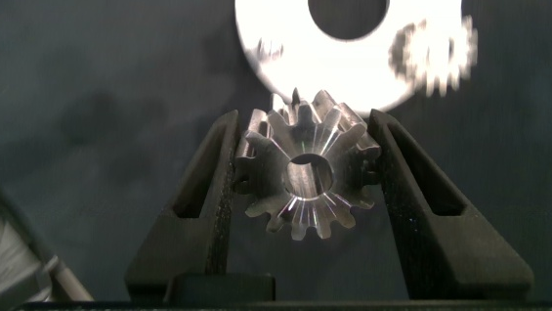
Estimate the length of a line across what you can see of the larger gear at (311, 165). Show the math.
Real size ≈ 4.4 cm
Endpoints: (235, 165), (372, 165)
Size in the image = 372 - 235 = 137 px
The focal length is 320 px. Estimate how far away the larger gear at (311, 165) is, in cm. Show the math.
Depth = focal length × real size / size in the image = 320 × 4.4 / 137 = 10.3 cm
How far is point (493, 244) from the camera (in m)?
0.069
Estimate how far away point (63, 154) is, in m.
0.222
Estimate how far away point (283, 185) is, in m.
0.104
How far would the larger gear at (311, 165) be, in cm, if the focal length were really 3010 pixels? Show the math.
Depth = focal length × real size / size in the image = 3010 × 4.4 / 137 = 96.7 cm
